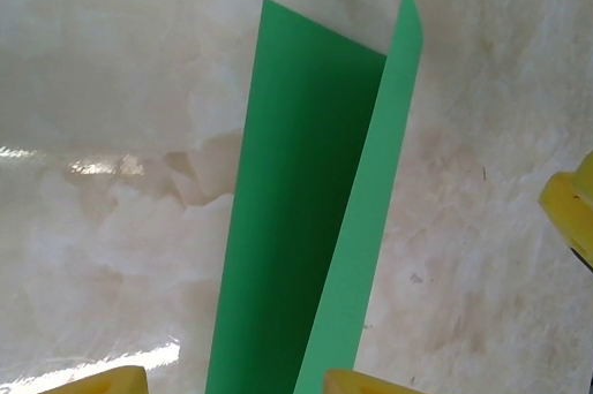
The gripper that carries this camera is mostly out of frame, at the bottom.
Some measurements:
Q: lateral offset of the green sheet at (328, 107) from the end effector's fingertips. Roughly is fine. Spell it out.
Right by four centimetres
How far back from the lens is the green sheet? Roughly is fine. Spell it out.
Twenty centimetres
